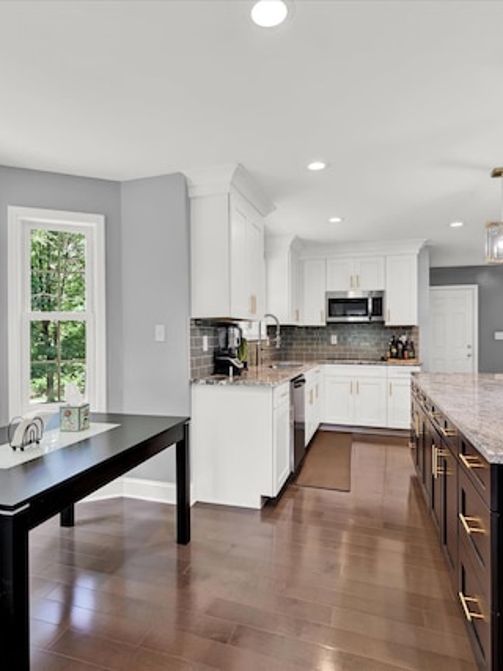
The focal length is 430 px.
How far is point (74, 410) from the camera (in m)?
2.223
